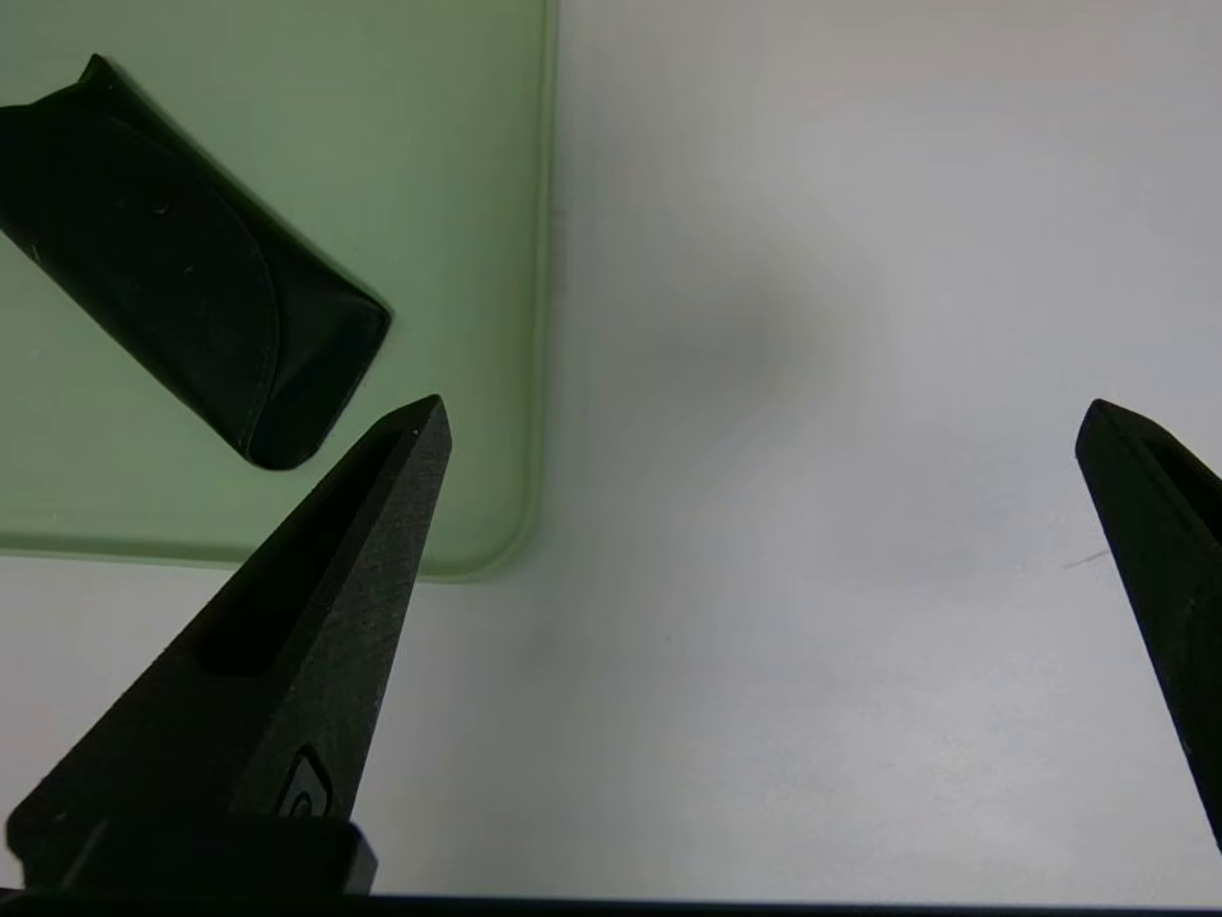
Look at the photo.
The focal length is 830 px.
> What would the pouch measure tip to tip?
The maximum extent of the pouch is roughly 16.3 centimetres.
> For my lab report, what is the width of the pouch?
The pouch is roughly 7.1 centimetres across.
